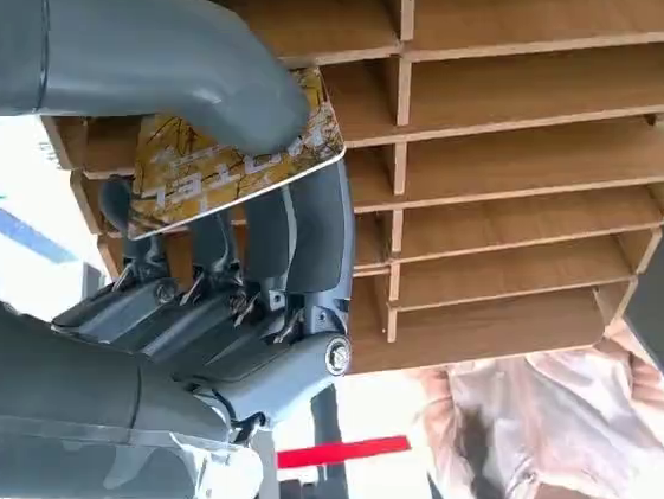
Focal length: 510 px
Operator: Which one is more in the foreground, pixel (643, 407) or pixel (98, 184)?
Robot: Pixel (98, 184).
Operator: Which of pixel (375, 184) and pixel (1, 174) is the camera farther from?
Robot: Pixel (1, 174).
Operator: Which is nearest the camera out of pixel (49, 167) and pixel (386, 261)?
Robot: Pixel (386, 261).
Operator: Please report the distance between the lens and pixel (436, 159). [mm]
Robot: 182 millimeters.
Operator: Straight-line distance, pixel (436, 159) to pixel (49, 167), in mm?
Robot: 181 millimeters.
